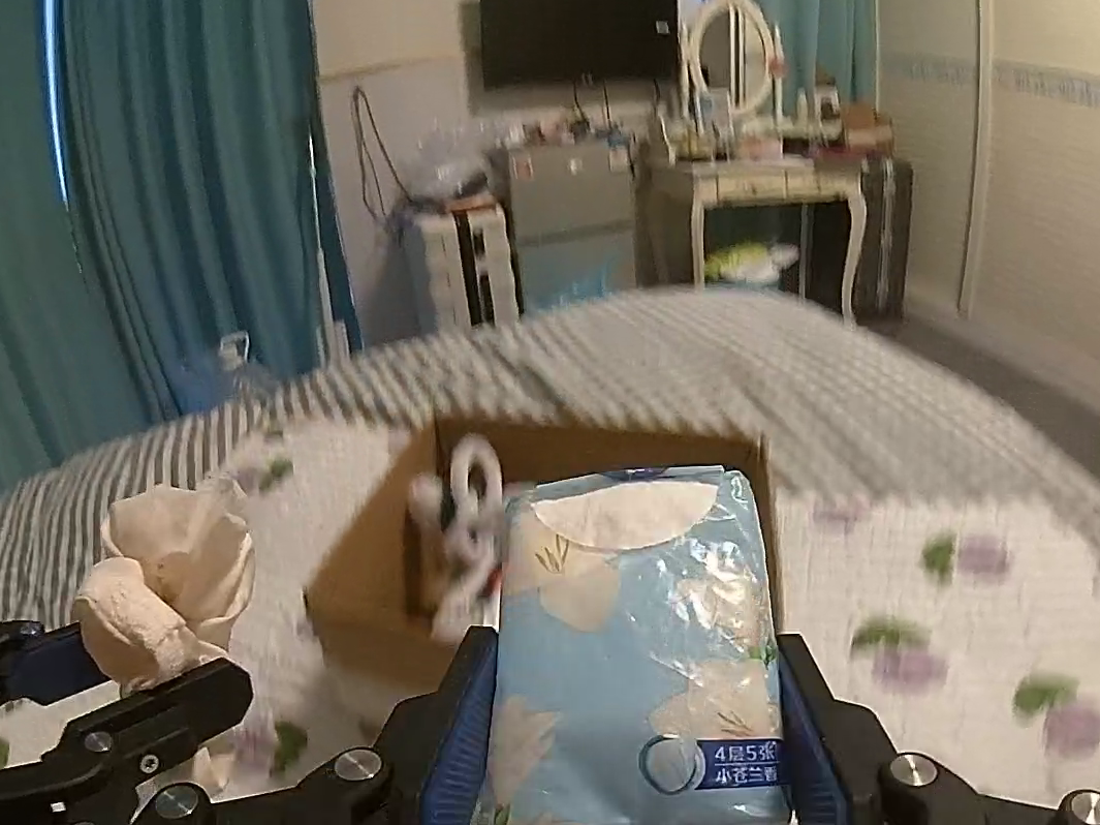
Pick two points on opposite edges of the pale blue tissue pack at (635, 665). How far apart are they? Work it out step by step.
True size ≈ 4.9 cm
Edges: (497, 676), (776, 654)
Apparent size = √((776 − 497)² + (676 − 654)²) = 280 px
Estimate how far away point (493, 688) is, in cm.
10.7
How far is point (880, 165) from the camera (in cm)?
213.5
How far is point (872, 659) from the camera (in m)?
0.364
